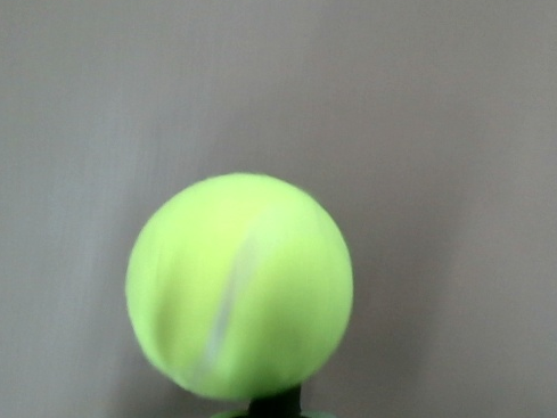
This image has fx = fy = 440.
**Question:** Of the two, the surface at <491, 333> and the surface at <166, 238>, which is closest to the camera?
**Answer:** the surface at <166, 238>

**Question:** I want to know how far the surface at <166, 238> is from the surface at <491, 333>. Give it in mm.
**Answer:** 126mm

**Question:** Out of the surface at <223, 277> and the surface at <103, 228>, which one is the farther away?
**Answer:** the surface at <103, 228>

